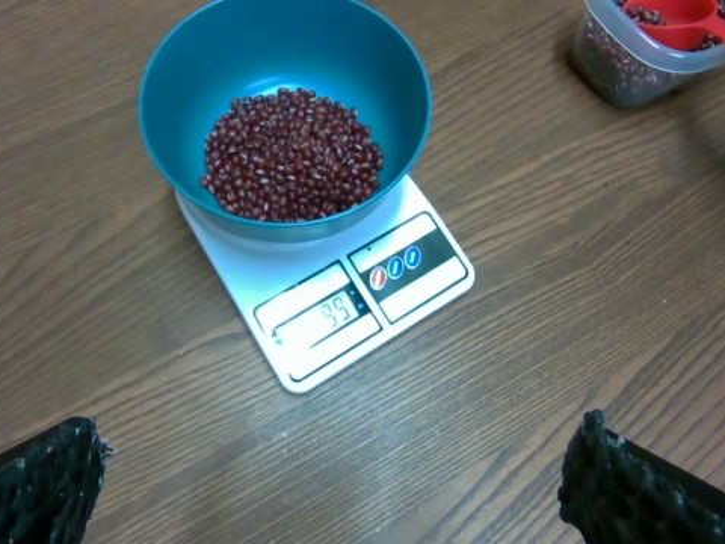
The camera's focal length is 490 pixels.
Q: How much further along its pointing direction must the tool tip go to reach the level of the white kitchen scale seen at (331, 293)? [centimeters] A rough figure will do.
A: 22
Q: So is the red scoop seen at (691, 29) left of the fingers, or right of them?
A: right
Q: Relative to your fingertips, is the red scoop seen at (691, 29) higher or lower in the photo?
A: Higher
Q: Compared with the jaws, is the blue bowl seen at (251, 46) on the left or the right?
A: left
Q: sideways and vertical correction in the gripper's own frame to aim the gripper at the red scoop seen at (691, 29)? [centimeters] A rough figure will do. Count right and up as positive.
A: (26, 8)
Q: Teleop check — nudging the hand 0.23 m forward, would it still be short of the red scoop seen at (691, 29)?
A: Yes
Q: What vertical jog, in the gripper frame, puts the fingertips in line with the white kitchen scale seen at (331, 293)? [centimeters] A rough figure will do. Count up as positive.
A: -8
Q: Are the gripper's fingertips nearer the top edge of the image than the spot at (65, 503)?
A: Yes
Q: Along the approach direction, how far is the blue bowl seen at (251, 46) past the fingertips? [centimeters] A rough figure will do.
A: 30
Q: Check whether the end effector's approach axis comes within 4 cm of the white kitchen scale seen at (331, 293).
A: No
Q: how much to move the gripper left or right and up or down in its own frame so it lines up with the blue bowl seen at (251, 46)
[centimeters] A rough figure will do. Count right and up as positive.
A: (-6, 6)
